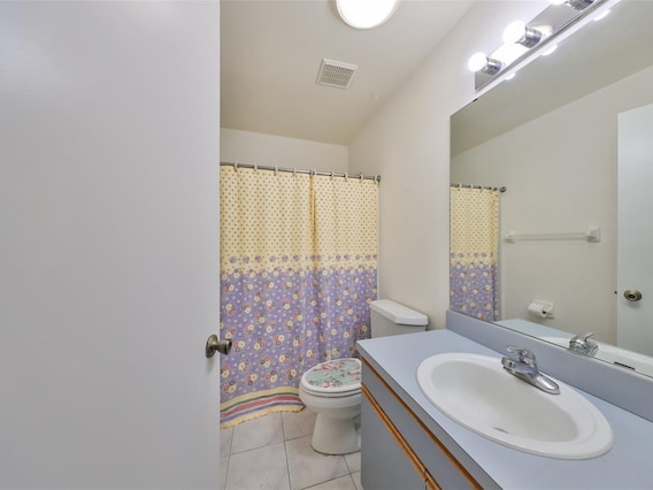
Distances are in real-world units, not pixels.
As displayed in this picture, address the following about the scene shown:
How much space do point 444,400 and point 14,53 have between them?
3.19 feet

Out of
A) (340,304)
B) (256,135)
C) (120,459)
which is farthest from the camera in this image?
(256,135)

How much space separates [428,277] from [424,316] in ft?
0.70

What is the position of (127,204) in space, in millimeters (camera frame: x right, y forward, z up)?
(-280, 354, 58)

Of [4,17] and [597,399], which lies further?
[597,399]

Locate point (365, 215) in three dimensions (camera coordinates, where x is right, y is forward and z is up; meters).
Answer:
(0.31, 1.89, 0.23)

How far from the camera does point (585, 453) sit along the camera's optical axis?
1.60ft

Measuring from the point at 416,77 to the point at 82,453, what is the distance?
6.14 ft

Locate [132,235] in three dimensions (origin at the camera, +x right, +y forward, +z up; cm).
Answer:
(-28, 37, 1)

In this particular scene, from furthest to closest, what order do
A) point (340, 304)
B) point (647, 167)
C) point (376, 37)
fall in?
1. point (340, 304)
2. point (376, 37)
3. point (647, 167)

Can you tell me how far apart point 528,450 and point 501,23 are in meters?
1.45

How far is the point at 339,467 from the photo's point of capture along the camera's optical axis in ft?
4.13

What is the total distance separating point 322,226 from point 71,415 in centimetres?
160

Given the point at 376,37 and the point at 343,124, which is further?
the point at 343,124

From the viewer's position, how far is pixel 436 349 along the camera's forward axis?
100 centimetres

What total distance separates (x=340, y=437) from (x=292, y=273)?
101 centimetres

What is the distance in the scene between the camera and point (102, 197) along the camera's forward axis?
0.31 meters

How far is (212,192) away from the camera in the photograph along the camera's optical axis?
2.39 ft

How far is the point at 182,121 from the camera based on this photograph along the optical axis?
523mm

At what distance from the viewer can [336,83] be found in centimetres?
158

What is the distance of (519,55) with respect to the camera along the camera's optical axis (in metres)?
0.93

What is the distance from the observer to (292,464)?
4.21 ft

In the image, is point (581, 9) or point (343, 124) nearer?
point (581, 9)
